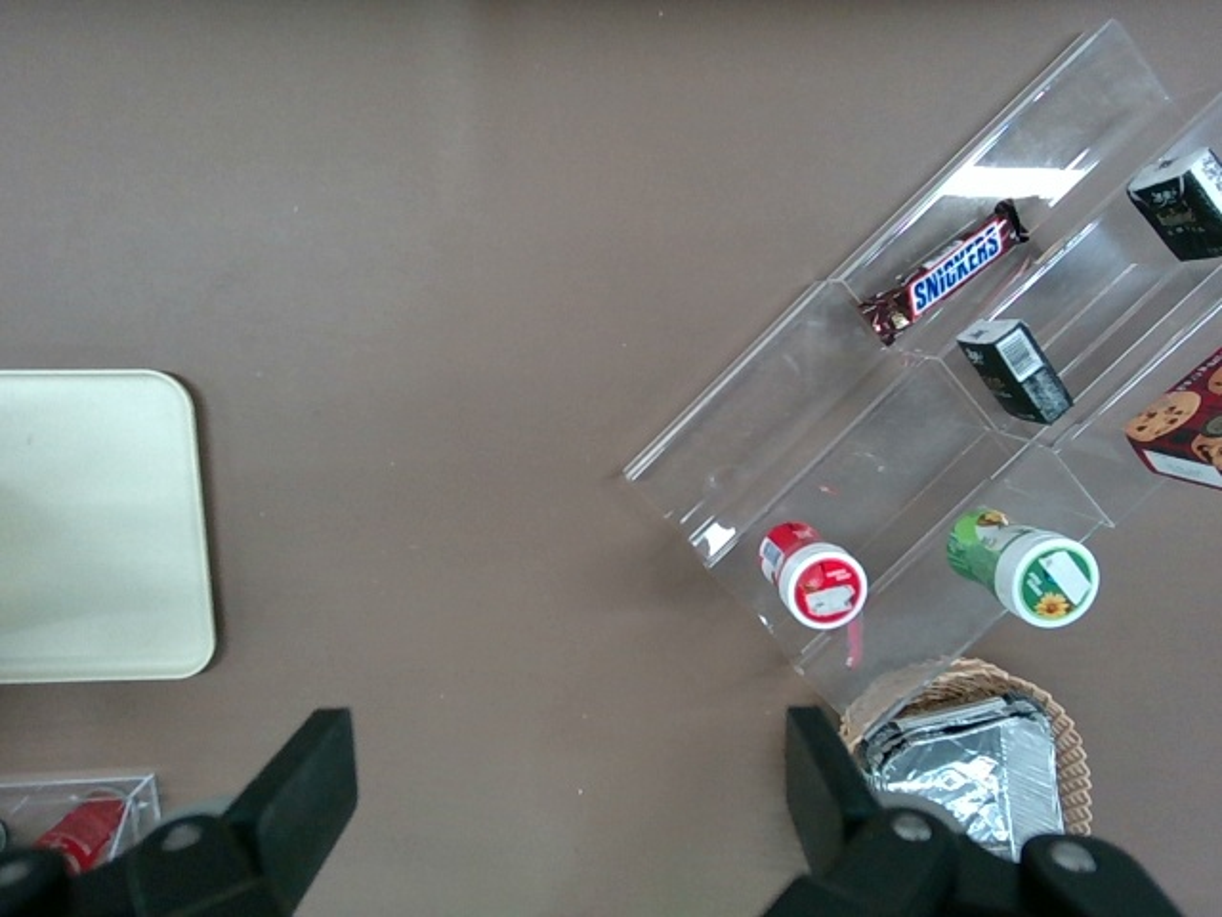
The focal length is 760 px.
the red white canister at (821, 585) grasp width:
4.7 centimeters.
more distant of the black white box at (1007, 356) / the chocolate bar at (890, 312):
The chocolate bar.
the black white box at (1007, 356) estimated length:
7.8 centimeters.
